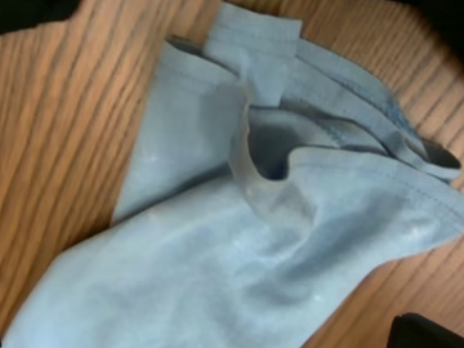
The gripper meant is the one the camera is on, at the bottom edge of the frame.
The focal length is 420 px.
Operator: If the gripper were to line up with the grey garment near column 172, row 311, would it shift left or right?
Robot: Left
Operator: Along the viewing direction, how far away is the grey garment near column 172, row 311, in centimetres?
Robot: Approx. 25.6 cm
